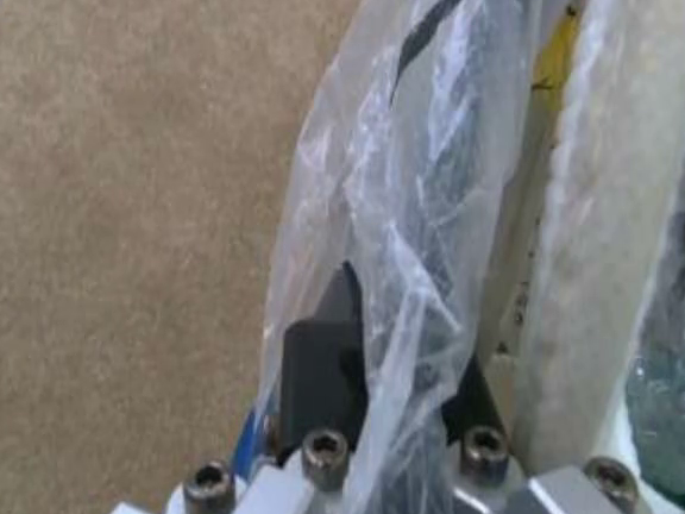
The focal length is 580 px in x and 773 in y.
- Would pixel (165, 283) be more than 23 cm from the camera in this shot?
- Yes
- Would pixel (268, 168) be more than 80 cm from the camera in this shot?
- No
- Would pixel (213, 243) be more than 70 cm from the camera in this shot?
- No
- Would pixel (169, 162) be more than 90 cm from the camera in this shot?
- No
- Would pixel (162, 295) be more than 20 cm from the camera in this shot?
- Yes
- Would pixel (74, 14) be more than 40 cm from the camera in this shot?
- Yes
